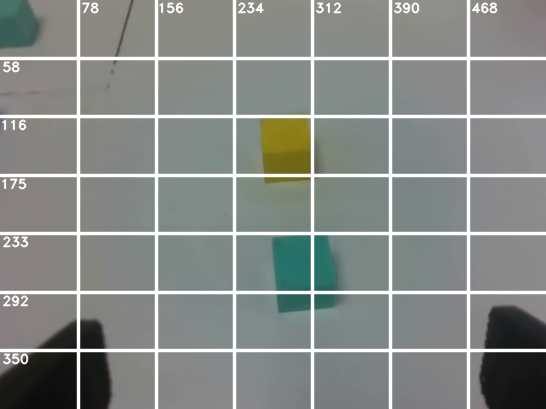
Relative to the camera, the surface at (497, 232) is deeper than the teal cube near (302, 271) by 5.8cm.
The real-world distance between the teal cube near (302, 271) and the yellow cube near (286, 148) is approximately 10.8cm.
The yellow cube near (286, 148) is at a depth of 41.0cm.
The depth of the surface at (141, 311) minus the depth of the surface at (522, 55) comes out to -16.6cm.
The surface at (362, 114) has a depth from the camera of 48.5cm.
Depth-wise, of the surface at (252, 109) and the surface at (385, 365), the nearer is the surface at (385, 365).
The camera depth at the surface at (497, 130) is 47.1cm.
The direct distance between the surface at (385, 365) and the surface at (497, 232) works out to 14.2cm.
